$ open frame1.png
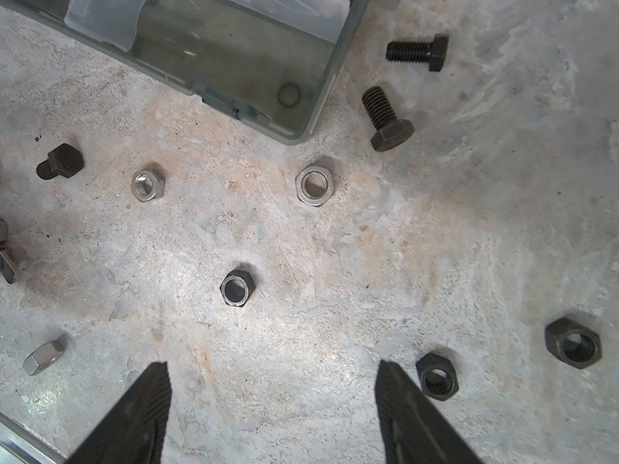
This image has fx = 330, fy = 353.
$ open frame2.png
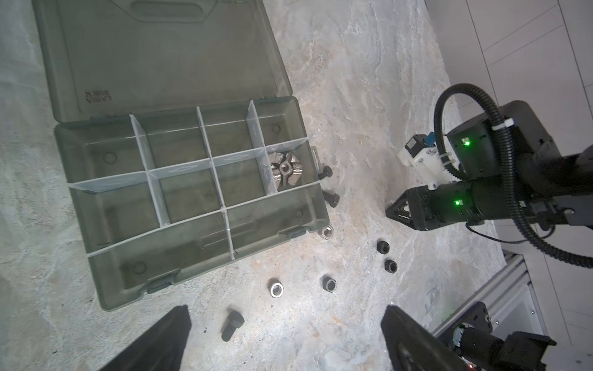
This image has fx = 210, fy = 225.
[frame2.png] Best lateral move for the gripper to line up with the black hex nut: right.
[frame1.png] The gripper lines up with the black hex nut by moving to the right.
